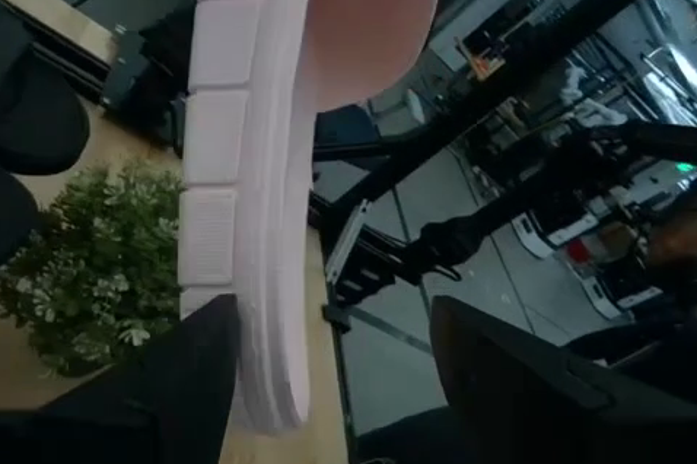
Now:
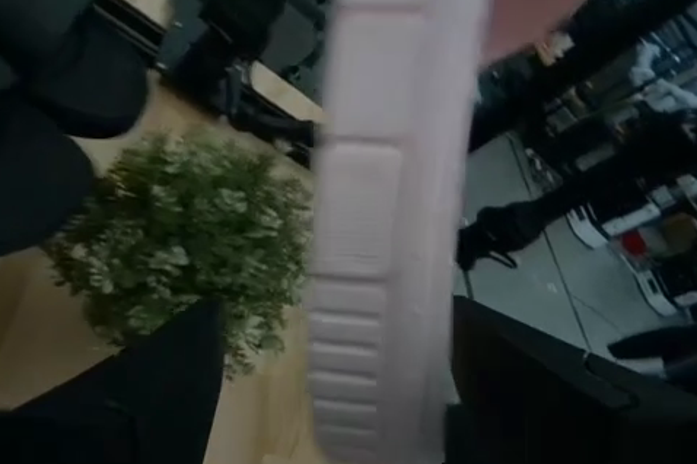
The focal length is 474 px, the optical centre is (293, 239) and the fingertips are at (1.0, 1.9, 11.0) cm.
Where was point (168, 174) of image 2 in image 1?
[107, 206]
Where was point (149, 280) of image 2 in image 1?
[93, 308]
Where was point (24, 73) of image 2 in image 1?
out of view
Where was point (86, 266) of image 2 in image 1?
[30, 297]
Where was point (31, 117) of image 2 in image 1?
out of view
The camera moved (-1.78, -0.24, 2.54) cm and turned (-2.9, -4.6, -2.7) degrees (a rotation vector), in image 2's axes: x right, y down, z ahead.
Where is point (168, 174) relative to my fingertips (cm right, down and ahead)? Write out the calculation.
Same point in image 1: (107, 206)
Lens distortion: small
Corrected for the turn = (107, 206) rotated by (2.9, 4.6, 2.7) degrees = (151, 175)
Parallax in x = 151 − 168 = -17 px
Pixels from centre = 151 − 293 = -142 px
Depth = (focal length × move right − pixels from centre × move ahead) / parallax = (474 × (-1.78) − (-142) × 2.54) / (-17) = (-843.72 − (-360.68)) / (-17) = -483.04 / (-17) = 28.4 cm
Right of the camera = (x − centre x) × depth / focal length = (168 − 293) × 28.4 / 474 = -7.5 cm
Down from the camera = (y − centre y) × depth / focal length = (174 − 239) × 28.4 / 474 = -3.9 cm
From the fingertips = (right, down, depth) − fingertips = (-7.5, -3.9, 28.4) − (1.0, 1.9, 11.0) = (-8.5, -5.8, 17.4) cm
Would the fingertips close on that exact spot? no
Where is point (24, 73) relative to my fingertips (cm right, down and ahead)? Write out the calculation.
Same point in image 1: out of view, so can't triangulate
Estimated depth ≈ 26.3 cm
Right of the camera ≈ -15.1 cm
Down from the camera ≈ -9.3 cm
From the fingertips = (right, down, depth) − fingertips = (-15.1, -9.3, 26.3) − (1.0, 1.9, 11.0) = (-16.1, -11.2, 15.3) cm
Would the fingertips close on that exact spot? no
